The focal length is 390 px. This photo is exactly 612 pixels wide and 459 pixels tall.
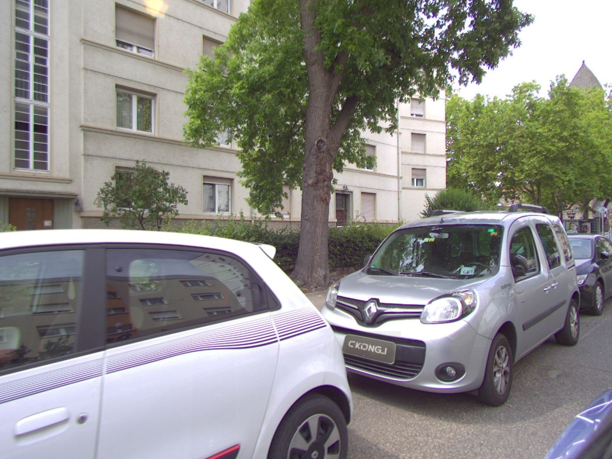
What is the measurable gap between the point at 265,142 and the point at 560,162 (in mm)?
42095

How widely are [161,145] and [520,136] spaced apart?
38889 mm

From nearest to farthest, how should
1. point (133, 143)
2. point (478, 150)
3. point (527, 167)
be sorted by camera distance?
point (133, 143), point (527, 167), point (478, 150)

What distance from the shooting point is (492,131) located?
4252 centimetres

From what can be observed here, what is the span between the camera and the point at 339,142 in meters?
9.68

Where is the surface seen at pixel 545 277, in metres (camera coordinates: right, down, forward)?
(2.62, 0.51, 4.47)

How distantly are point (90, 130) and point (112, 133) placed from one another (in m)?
0.76

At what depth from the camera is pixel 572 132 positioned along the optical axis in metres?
41.0

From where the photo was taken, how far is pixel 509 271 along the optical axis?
387cm

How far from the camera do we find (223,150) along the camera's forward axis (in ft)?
56.5

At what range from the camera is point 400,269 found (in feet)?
14.8

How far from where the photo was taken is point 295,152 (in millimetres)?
11423

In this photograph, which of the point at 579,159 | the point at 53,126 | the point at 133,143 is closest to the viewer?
the point at 53,126

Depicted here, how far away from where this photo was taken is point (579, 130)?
41468 mm

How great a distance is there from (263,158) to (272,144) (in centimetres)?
46

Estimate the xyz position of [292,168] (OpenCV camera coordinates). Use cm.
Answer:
(-44, -180, 1187)

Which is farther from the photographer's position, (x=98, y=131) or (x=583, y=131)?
(x=583, y=131)

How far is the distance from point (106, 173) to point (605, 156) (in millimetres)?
51703

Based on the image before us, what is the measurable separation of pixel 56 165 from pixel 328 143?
980 cm

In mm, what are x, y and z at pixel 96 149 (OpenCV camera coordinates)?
(-7613, -2775, 13447)

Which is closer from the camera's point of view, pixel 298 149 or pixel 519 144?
pixel 298 149

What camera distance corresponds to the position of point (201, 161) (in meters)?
16.5

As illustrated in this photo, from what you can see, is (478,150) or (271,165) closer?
(271,165)
